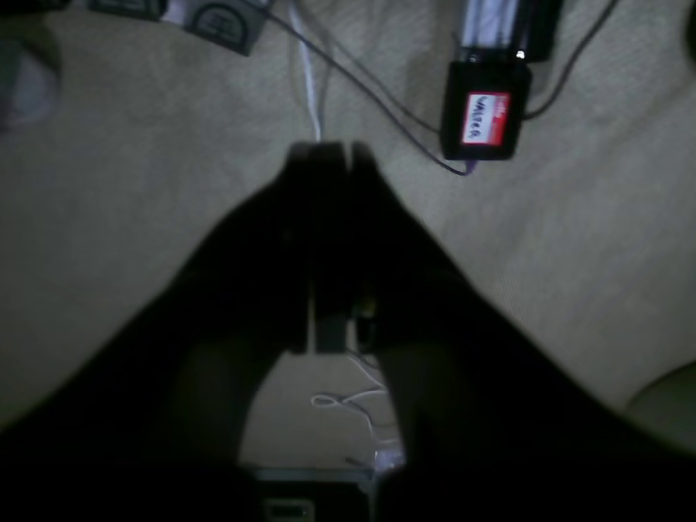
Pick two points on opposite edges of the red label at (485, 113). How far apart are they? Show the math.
True span ≈ 7.0 cm
Endpoints: (480, 145), (490, 92)
Span in pixels = √((490 − 480)² + (145 − 92)²) = 54 px
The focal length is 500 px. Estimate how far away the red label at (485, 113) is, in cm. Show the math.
Depth = focal length × true span ÷ span in pixels = 500 × 7.0 ÷ 54 = 64.8 cm
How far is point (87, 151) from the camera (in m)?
0.735
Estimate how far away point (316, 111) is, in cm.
70.0
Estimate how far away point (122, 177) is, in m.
0.757
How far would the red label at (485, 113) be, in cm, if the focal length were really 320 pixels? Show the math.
Depth = focal length × true span ÷ span in pixels = 320 × 7.0 ÷ 54 = 41.5 cm
